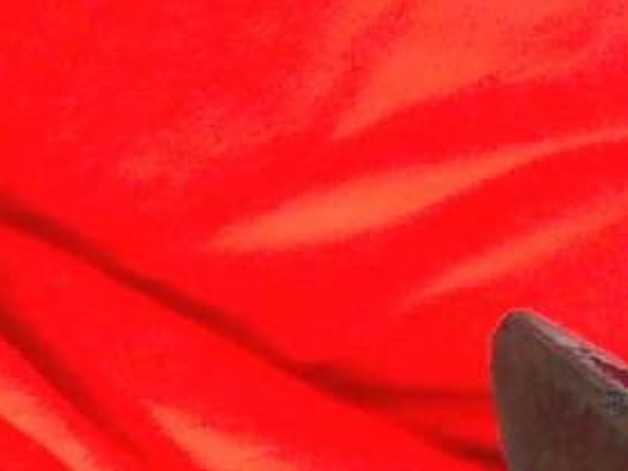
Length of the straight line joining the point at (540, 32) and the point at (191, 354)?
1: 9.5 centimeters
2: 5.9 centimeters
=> 1
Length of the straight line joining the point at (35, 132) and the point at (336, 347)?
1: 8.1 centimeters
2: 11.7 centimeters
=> 1
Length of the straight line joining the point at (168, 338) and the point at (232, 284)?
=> 1.7 centimeters
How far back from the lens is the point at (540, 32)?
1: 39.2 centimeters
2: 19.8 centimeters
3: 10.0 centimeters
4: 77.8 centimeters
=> 2
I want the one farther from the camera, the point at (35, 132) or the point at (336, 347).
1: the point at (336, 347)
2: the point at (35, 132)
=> 1
